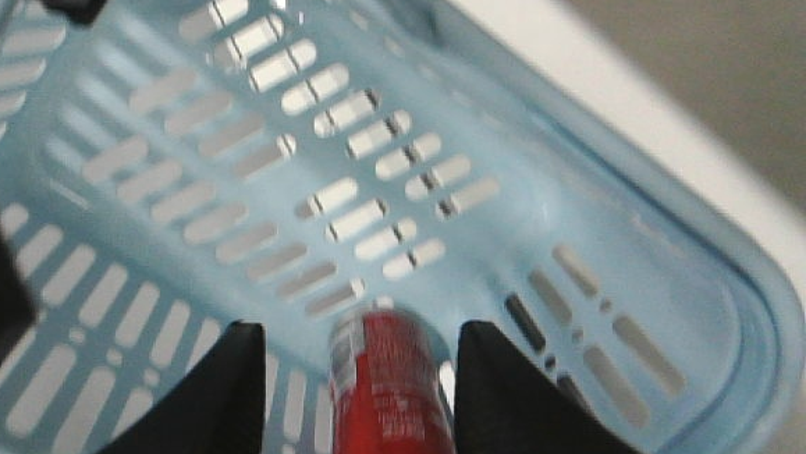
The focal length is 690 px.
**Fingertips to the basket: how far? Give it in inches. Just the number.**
9.3

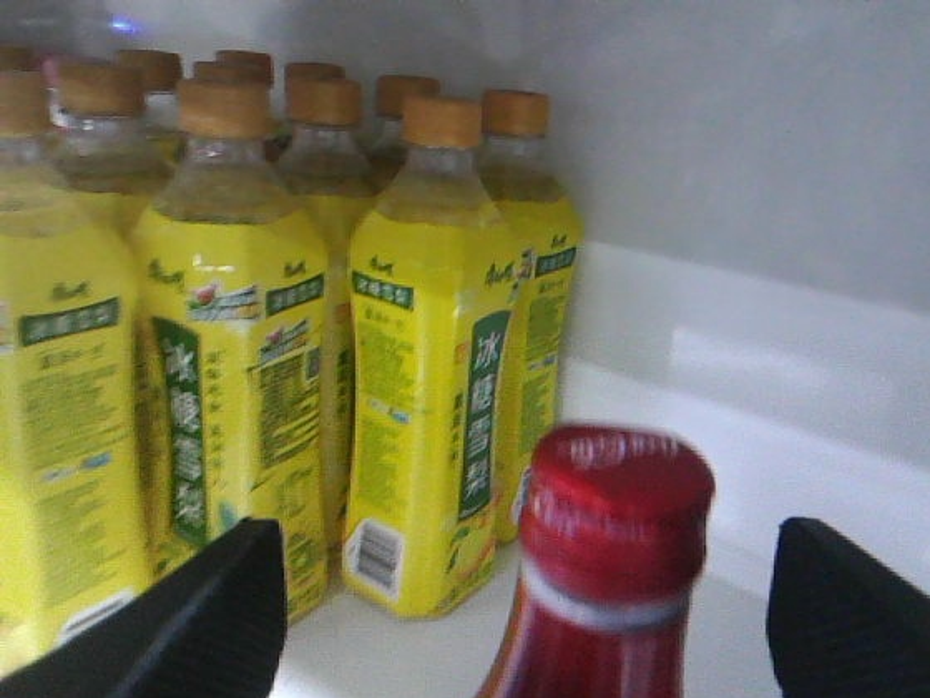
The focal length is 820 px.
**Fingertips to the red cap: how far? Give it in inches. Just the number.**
0.7

